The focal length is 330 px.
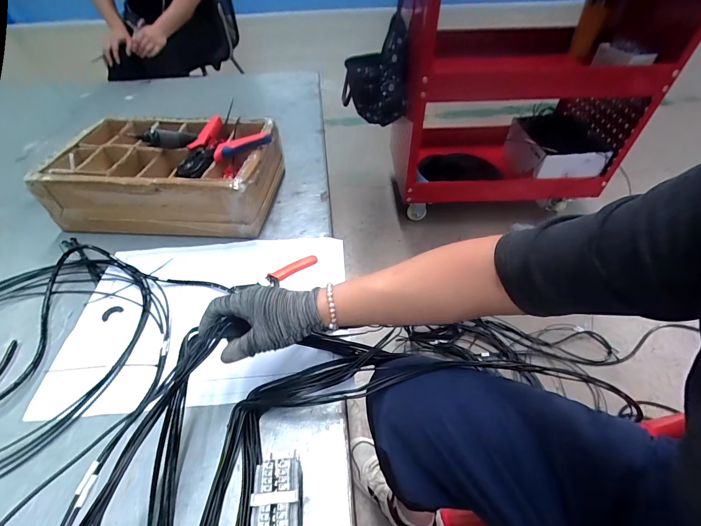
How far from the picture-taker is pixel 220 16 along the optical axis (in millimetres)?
1603

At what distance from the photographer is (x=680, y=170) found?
1.87 metres

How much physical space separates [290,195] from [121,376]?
1.497 ft

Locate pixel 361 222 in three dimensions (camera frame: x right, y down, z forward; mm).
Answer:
(47, -173, 1428)

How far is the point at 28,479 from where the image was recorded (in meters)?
0.38

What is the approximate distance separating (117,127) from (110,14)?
1.02 metres

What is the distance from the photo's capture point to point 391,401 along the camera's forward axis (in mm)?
401

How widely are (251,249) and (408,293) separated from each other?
14.16 inches

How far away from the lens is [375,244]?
1309 mm

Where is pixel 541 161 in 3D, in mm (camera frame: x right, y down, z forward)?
(681, -363, 1192)

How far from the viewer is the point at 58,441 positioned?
0.40m

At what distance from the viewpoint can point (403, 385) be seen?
0.40 metres

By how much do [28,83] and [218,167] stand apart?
42.80 inches

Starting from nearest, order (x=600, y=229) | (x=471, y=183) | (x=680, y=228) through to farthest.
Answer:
1. (x=680, y=228)
2. (x=600, y=229)
3. (x=471, y=183)

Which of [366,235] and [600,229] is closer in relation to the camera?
[600,229]

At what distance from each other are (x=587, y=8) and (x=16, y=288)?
1774mm

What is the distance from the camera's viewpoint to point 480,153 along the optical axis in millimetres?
1598

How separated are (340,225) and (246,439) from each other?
1.08 meters

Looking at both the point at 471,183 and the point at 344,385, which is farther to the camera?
the point at 471,183

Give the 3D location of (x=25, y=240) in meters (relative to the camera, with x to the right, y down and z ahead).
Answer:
(-0.640, -0.045, 0.655)

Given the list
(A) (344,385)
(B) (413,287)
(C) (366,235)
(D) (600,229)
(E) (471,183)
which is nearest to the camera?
(D) (600,229)

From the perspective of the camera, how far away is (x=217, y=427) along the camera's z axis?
0.41 metres
